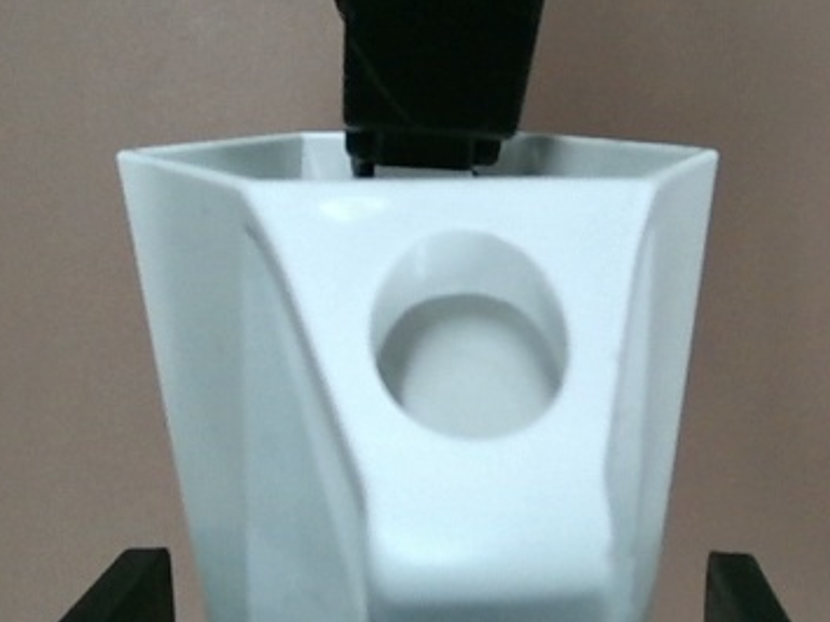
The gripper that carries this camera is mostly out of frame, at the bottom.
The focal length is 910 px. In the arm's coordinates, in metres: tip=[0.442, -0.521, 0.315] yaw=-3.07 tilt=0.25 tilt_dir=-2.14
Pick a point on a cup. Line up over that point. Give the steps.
Cup: pixel (443, 513)
Where the gripper would land: (439, 607)
Error right in the image ≈ -0.003 m
Error up in the image ≈ 0.025 m
Image right, in the arm's axes = (cos(yaw), sin(yaw)) = (cos(-3.07), sin(-3.07)) = (-0.997, -0.072)
Image up, in the arm's axes = (-sin(yaw), cos(yaw)) = (0.072, -0.997)
Move = error right × image right + error up × image up = -0.003 × (-0.997, -0.072) + 0.025 × (0.072, -0.997) = (0.005, -0.025) m
Target = tip + move = (0.442, -0.521) + (0.005, -0.025) = (0.447, -0.546) m
Length of the move = √(0.005² + (-0.025)²) = 0.025 m
Lined up to begin with (within 0.02 m)? 0.025 ≥ 0.02, so no
